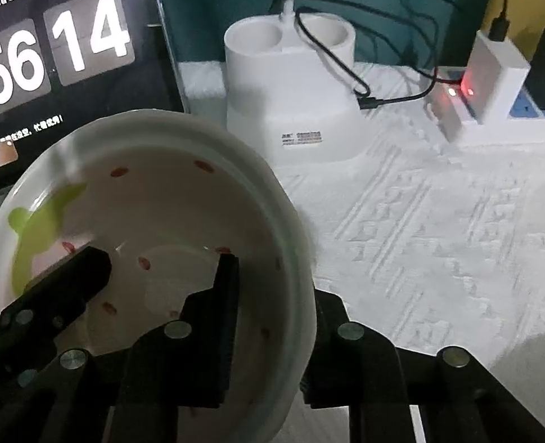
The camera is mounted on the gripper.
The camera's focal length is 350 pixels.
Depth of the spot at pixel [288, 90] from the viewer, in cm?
22.0 cm.
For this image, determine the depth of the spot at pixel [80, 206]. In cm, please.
11.9 cm.
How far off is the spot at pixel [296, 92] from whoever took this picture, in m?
0.221 m.
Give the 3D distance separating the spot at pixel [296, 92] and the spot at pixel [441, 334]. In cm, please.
17.9 cm.
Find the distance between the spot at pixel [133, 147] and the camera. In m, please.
0.109 m.
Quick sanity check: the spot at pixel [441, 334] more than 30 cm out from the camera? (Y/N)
N.
